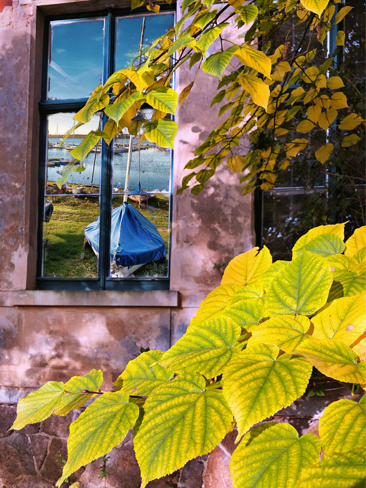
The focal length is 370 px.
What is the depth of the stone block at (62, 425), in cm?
314.8
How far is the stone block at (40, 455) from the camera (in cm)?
317.2
